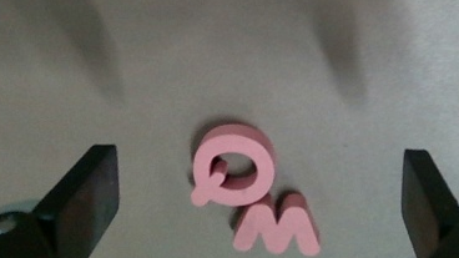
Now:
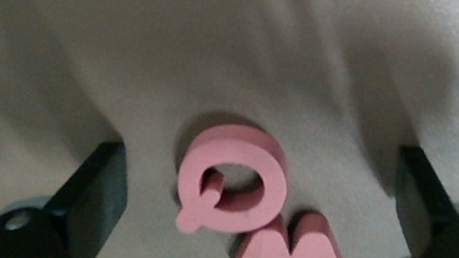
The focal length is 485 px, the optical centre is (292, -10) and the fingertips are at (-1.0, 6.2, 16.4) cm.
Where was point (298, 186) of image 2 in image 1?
[283, 171]
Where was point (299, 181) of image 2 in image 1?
[284, 167]
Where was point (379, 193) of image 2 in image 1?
[346, 178]
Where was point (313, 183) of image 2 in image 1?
[295, 169]
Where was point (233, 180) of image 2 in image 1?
[235, 165]
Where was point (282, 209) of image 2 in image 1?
[271, 189]
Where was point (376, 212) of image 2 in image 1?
[344, 192]
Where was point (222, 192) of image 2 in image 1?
[226, 175]
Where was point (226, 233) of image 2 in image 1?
[228, 206]
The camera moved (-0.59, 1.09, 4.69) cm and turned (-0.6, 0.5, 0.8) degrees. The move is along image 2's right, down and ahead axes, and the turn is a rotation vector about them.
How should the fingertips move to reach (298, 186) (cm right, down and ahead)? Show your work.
In image 1: (283, 171)
Lens distortion: small
Corrected for the turn = (283, 171) rotated by (0.6, -0.5, -0.8) degrees = (281, 165)
Parallax in y = 165 - 186 = -21 px
Pixels from centre = 165 - (-10) = 175 px
Depth = (focal length × move down - pixels from centre × move ahead) / parallax = (485 × 1.09 - 175 × 4.69) / (-21) = (528.65 - 820.75) / (-21) = -292.1 / (-21) = 13.9 cm
Right of the camera = (x - centre x) × depth / focal length = (298 - 292) × 13.9 / 485 = 0.2 cm
Down from the camera = (y - centre y) × depth / focal length = (186 - (-10)) × 13.9 / 485 = 5.6 cm
From the fingertips = (right, down, depth) - fingertips = (0.2, 5.6, 13.9) - (-1.0, 6.2, 16.4) = (1.2, -0.6, -2.5) cm
Would closing now pinch that exact spot? yes
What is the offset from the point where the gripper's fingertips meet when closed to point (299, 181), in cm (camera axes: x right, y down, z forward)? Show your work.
In image 1: (284, 167)
Lens distortion: small
Corrected for the turn = (284, 167) rotated by (0.6, -0.5, -0.8) degrees = (282, 161)
Parallax in y = 161 - 181 = -20 px
Pixels from centre = 161 - (-10) = 171 px
Depth = (focal length × move down - pixels from centre × move ahead) / parallax = (485 × 1.09 - 171 × 4.69) / (-20) = (528.65 - 801.99) / (-20) = -273.34 / (-20) = 13.7 cm
Right of the camera = (x - centre x) × depth / focal length = (299 - 292) × 13.7 / 485 = 0.2 cm
Down from the camera = (y - centre y) × depth / focal length = (181 - (-10)) × 13.7 / 485 = 5.4 cm
From the fingertips = (right, down, depth) - fingertips = (0.2, 5.4, 13.7) - (-1.0, 6.2, 16.4) = (1.2, -0.8, -2.7) cm
Would closing now pinch that exact spot? maybe
